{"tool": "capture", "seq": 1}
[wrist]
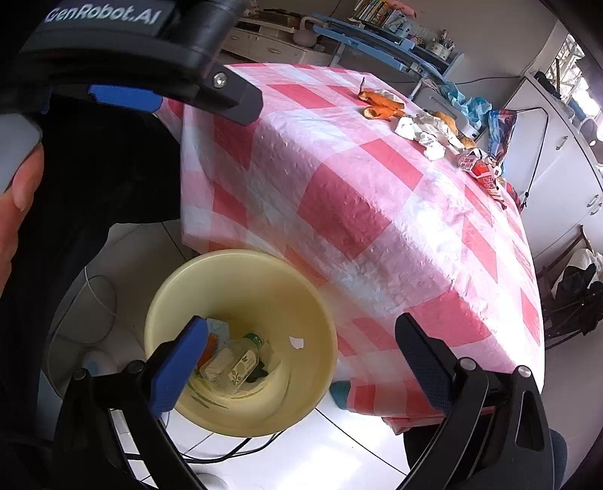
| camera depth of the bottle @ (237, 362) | 35.1cm. |
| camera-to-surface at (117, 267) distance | 43.2cm. |
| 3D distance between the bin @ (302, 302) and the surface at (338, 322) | 5.9cm. |
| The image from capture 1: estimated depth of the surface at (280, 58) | 122.5cm. |
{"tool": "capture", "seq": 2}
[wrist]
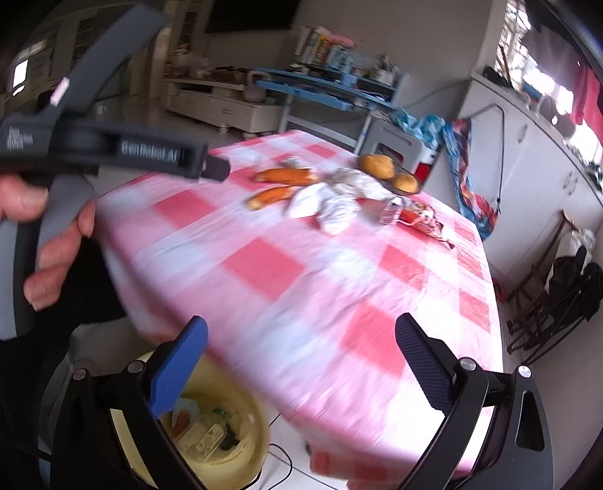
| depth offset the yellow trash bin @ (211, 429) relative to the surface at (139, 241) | 14.3cm. |
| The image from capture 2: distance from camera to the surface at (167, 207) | 21.6cm. |
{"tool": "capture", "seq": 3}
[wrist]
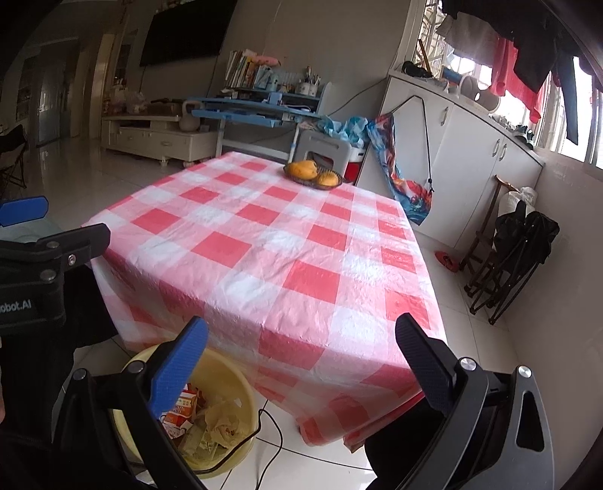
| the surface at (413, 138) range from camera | 111.7cm. |
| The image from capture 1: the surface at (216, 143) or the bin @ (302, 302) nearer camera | The surface at (216, 143). |
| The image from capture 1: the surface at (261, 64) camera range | 22.0cm. |
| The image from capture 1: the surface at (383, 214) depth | 13.4cm. |
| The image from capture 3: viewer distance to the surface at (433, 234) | 137.0cm. |
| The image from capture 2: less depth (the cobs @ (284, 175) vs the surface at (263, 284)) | The surface at (263, 284). |
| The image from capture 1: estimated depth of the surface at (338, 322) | 27.3cm. |
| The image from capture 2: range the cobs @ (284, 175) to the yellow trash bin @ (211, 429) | 45.9cm. |
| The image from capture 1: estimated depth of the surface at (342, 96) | 24.2cm. |
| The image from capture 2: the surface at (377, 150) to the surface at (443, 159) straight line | 39.0cm. |
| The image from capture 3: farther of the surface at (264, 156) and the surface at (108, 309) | The surface at (264, 156). |
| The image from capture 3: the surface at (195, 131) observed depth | 142.6cm. |
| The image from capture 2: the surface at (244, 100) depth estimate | 138.9cm. |
